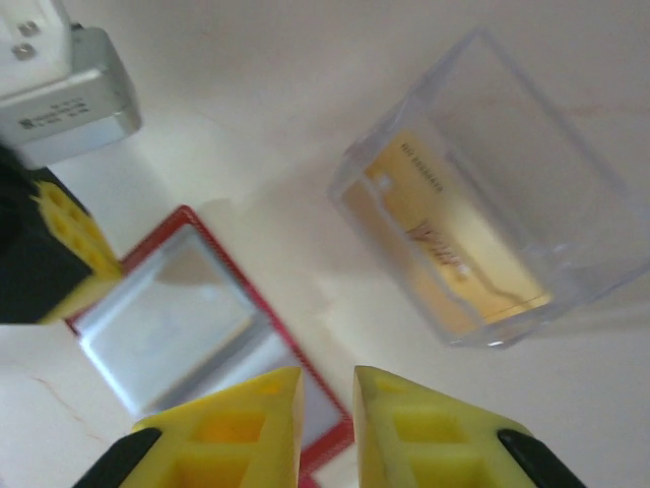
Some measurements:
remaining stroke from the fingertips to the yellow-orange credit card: 8 cm
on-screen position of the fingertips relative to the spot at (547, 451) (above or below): Above
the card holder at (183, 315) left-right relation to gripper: Left
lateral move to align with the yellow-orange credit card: Right 5 cm
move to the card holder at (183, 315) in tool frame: Left 8 cm; down 6 cm; forward 10 cm
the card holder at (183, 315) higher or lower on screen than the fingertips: Higher
